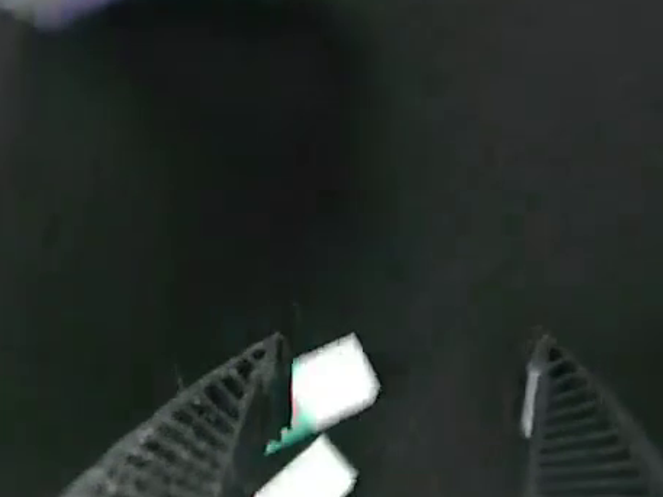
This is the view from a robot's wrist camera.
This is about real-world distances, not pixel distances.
Q1. Next, the distance between the point at 308,110 and the point at 192,15.
A1. About 2.5 inches

Q2. How far is the point at 192,15 from where the picture was taken?
A2. About 10.4 inches

Q3. What's the depth of the point at 559,87 in this frame?
A3. About 9.7 inches

